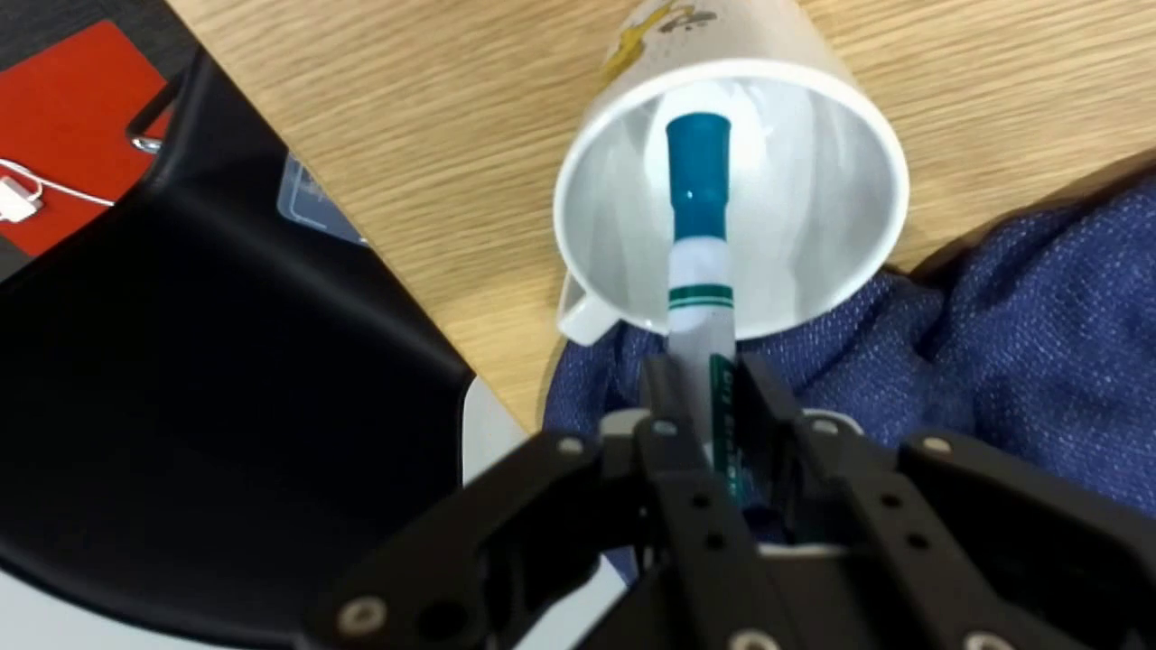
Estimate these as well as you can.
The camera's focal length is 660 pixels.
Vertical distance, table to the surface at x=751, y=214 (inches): 2.2
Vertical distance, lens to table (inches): 9.3
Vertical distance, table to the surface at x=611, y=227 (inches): 3.0
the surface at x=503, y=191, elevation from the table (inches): 0.0
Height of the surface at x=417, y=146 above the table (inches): 0.0
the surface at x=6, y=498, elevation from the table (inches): 1.4
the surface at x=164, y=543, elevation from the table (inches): 1.0
